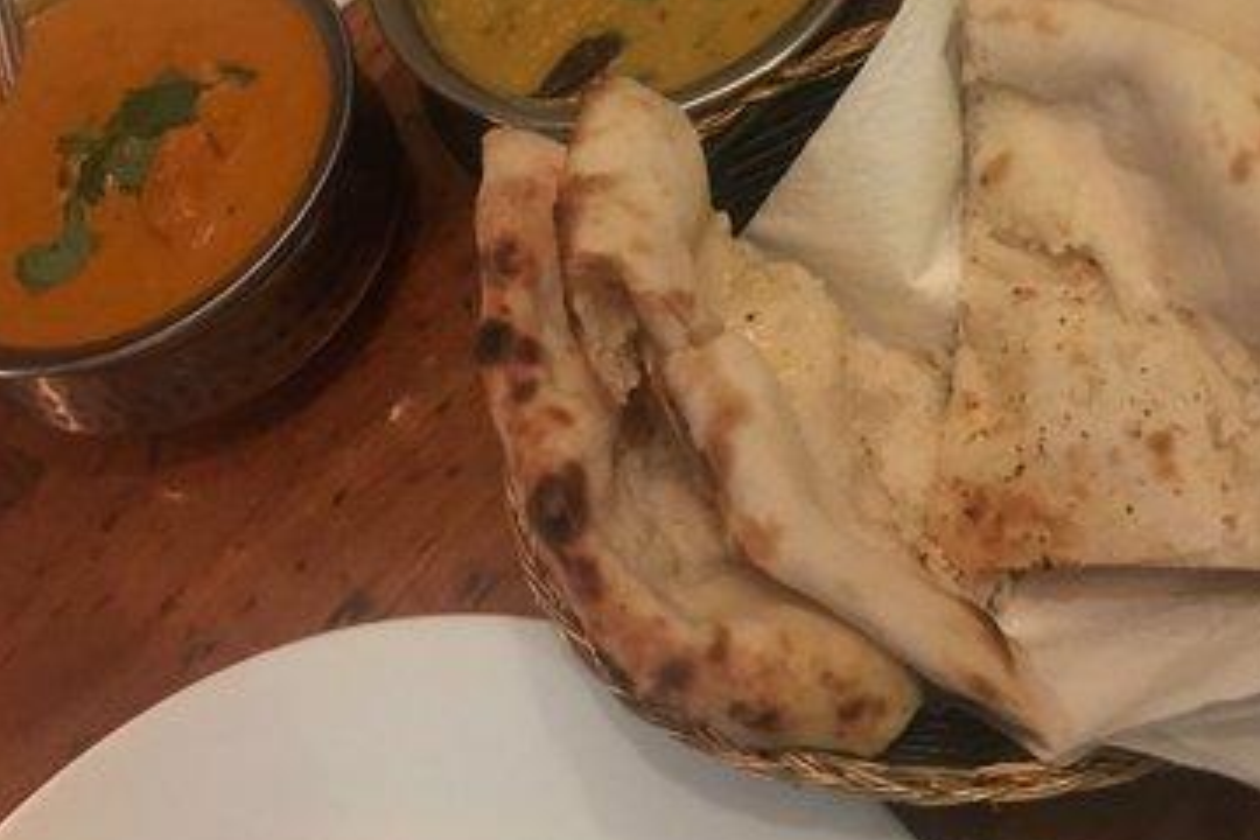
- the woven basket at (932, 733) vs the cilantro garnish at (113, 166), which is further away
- The cilantro garnish.
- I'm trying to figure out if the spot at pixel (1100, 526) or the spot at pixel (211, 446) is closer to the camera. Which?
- The spot at pixel (1100, 526).
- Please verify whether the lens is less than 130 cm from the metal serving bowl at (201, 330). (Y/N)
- Y.
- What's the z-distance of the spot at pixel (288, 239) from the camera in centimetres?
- 66.4 cm.
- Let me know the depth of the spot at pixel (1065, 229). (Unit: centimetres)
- 62.0 cm.
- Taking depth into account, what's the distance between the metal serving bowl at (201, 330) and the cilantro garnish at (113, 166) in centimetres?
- 6.7 cm.
